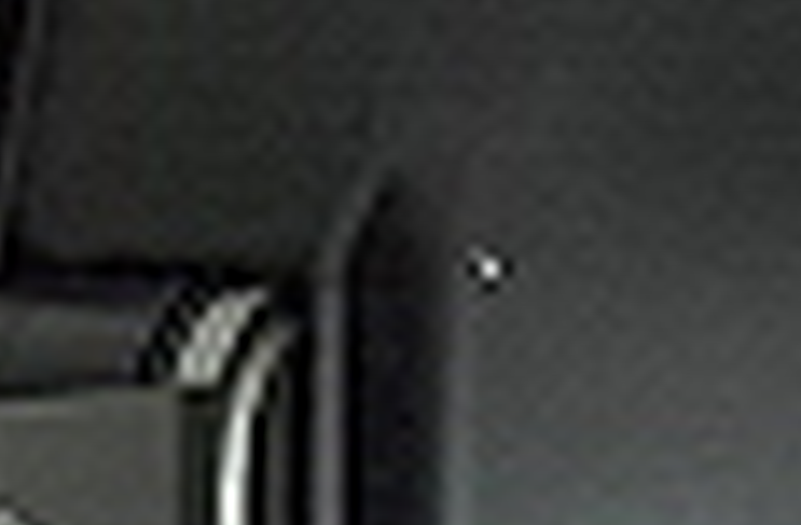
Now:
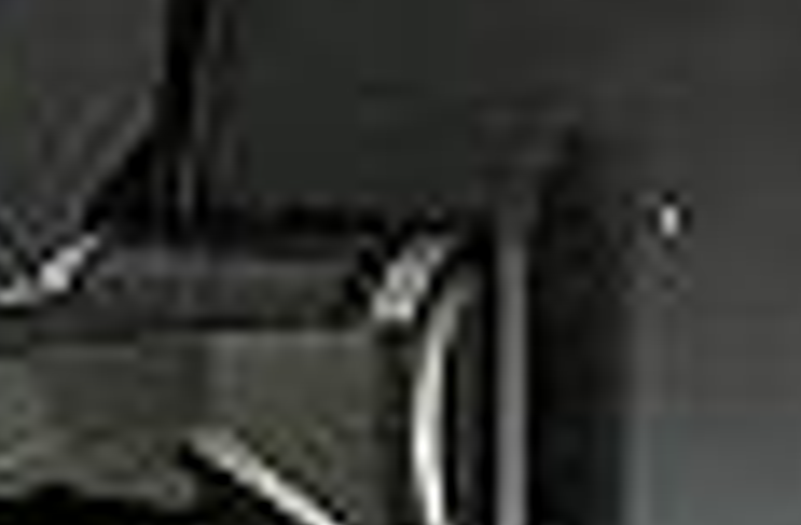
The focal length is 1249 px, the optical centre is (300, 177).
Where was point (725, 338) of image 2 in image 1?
[542, 391]
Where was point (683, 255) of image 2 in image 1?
[503, 307]
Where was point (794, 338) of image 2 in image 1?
[610, 390]
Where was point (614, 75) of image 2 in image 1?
[432, 119]
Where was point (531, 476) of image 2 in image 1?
out of view
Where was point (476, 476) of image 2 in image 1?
out of view
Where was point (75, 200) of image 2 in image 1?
out of view
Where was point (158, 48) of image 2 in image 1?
out of view
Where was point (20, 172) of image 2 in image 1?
out of view
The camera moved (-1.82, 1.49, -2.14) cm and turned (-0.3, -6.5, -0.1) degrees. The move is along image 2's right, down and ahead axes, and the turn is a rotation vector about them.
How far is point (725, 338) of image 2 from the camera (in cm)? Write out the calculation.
In image 1: (542, 391)
Lens distortion: small
Corrected for the turn = (542, 391) rotated by (0.3, 6.5, 0.1) degrees = (692, 391)
Parallax in y = 391 − 338 = 53 px
Pixels from centre = 391 − 177 = 214 px
Depth = (focal length × move down − pixels from centre × move ahead) ÷ parallax = (1249 × 1.49 − 214 × (-2.14)) ÷ 53 = (1861.01 − (-457.96)) ÷ 53 = 2318.97 ÷ 53 = 43.8 cm
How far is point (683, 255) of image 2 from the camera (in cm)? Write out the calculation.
In image 1: (503, 307)
Lens distortion: small
Corrected for the turn = (503, 307) rotated by (0.3, 6.5, 0.1) degrees = (651, 304)
Parallax in y = 304 − 255 = 49 px
Pixels from centre = 304 − 177 = 127 px
Depth = (focal length × move down − pixels from centre × move ahead) ÷ parallax = (1249 × 1.49 − 127 × (-2.14)) ÷ 49 = (1861.01 − (-271.78)) ÷ 49 = 2132.79 ÷ 49 = 43.5 cm
